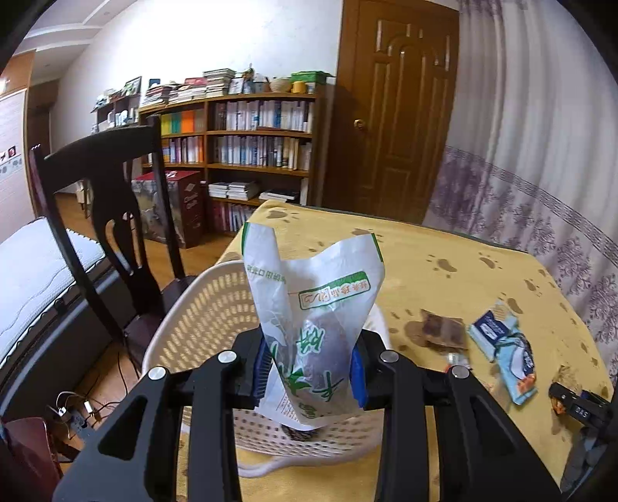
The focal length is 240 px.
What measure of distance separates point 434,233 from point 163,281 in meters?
1.520

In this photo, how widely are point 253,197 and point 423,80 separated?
1520 mm

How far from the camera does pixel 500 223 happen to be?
2.750 ft

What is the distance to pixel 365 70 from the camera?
122.5cm

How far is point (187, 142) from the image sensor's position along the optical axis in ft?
5.289

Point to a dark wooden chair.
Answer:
(104, 201)

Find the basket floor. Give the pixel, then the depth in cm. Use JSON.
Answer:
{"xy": [340, 440], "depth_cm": 13.4}

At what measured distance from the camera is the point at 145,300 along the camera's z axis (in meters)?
0.592

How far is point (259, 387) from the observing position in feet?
0.232

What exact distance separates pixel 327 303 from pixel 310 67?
1775 millimetres

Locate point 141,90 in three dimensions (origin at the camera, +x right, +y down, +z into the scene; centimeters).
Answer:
(-170.1, -167.3, 156.4)

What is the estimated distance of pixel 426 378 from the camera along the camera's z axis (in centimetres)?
6.8

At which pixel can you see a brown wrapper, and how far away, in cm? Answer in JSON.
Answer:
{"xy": [440, 326], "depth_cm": 24.2}

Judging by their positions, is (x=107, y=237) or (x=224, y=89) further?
(x=224, y=89)

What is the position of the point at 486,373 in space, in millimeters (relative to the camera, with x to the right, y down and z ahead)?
(225, 151, 204)

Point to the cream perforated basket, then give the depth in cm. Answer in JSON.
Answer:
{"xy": [201, 313], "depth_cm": 19.0}

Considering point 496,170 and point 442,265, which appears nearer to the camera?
point 442,265

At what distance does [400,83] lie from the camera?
121.8 centimetres

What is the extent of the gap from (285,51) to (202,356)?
187.6cm

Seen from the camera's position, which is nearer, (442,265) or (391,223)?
(442,265)

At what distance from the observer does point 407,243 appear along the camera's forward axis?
1.453ft
